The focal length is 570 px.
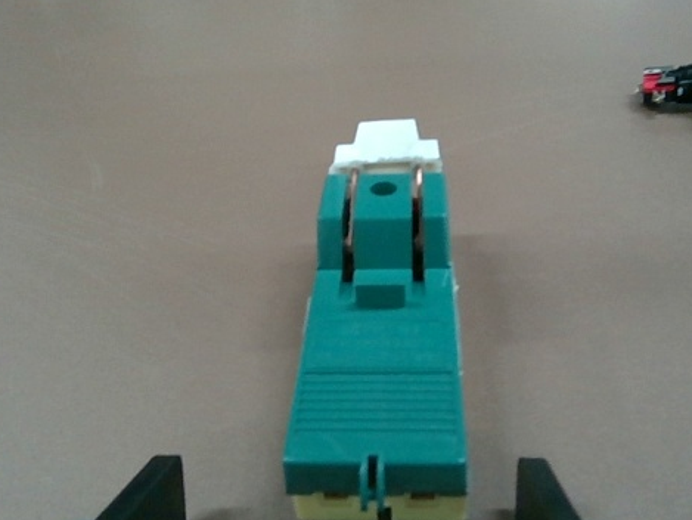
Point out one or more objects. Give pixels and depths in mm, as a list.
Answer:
- switch [378,358]: 151 mm

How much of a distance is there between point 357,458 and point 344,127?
0.238 m

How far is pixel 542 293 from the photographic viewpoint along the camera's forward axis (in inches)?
8.26

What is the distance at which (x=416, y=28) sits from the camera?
47.2 centimetres

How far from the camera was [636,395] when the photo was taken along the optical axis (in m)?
0.169

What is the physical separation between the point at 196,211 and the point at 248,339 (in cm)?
9.3

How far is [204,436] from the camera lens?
17.3 centimetres

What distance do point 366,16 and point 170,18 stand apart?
183 millimetres

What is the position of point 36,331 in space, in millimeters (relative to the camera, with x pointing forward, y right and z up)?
(218, -114, -27)

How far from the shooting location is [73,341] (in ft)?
0.694

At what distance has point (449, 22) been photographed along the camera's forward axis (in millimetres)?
478

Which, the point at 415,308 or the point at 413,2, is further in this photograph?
the point at 413,2

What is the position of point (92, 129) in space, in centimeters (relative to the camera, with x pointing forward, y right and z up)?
(35.8, -15.3, 7.9)

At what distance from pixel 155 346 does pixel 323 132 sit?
0.172 m

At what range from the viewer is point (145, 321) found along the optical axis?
21.8 centimetres

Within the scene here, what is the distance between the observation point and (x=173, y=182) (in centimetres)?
29.9

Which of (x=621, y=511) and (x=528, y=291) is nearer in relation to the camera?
(x=621, y=511)

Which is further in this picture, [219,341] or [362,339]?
[219,341]
